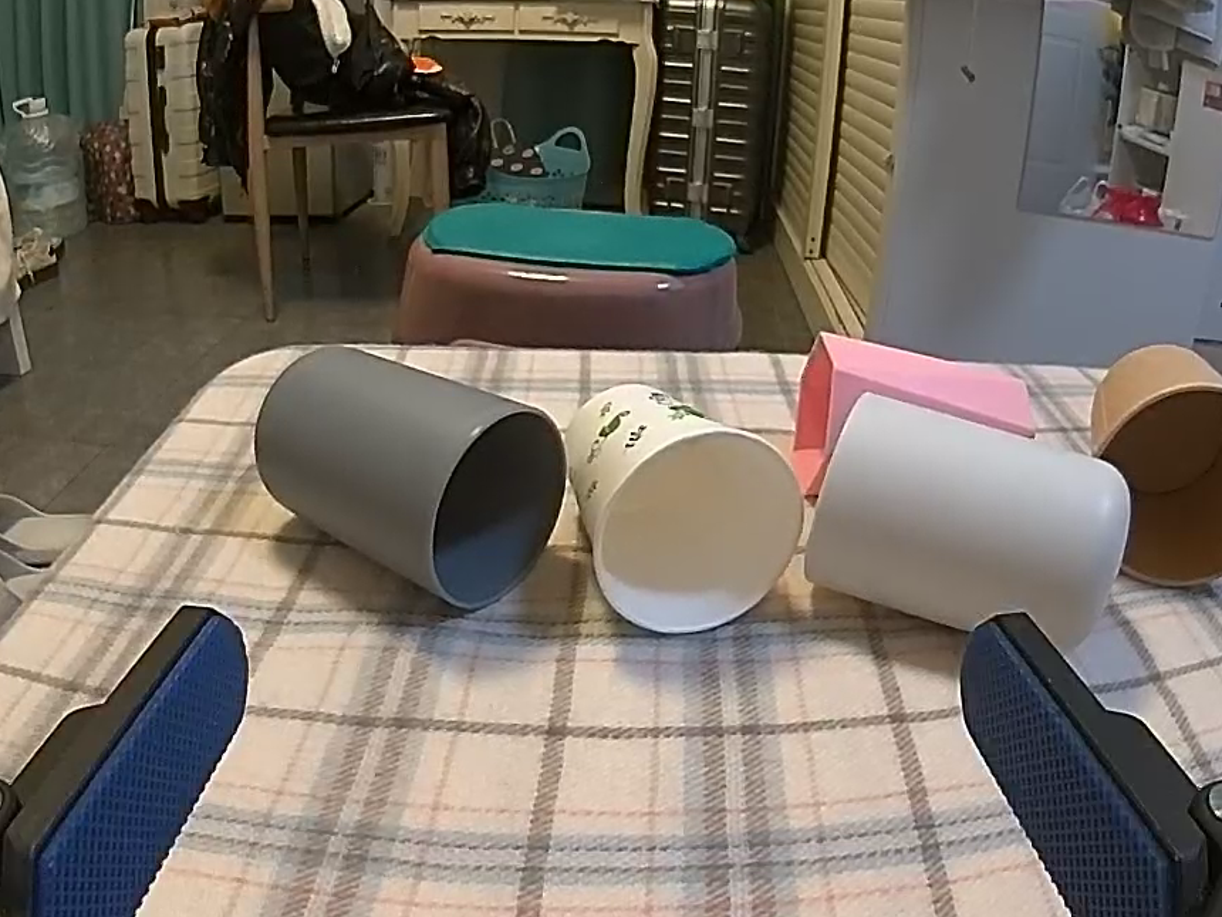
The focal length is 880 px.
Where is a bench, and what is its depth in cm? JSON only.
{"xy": [579, 890], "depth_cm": 19.0}
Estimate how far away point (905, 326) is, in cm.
129.5
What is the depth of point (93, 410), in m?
1.447
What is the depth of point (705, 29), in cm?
219.6
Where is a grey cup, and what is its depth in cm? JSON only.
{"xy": [408, 474], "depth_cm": 26.7}
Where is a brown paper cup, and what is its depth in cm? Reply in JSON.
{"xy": [1190, 464], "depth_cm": 33.8}
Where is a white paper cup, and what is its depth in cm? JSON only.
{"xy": [685, 506], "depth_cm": 27.2}
